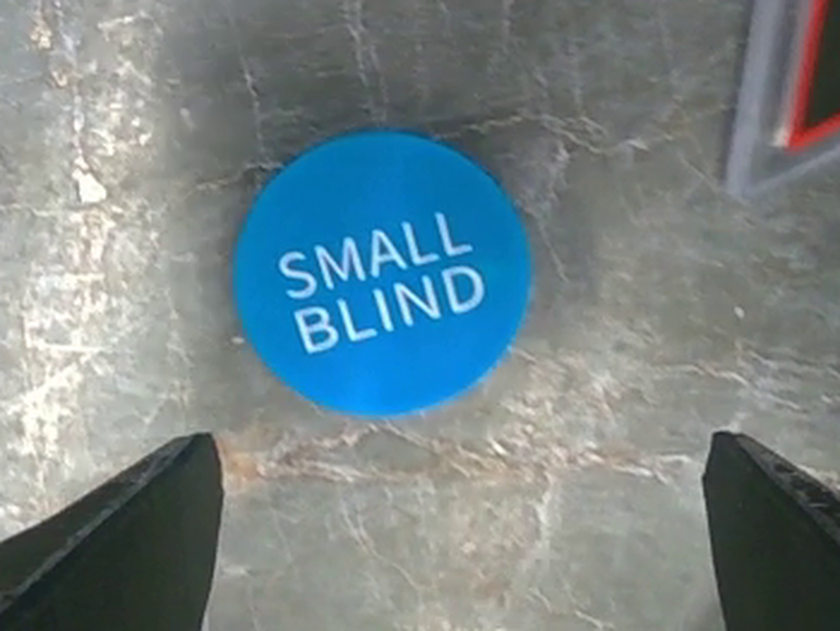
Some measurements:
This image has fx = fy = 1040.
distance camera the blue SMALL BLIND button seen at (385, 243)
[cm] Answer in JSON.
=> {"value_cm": 17.4}
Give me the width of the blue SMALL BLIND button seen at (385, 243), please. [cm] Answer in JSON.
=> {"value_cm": 4.9}
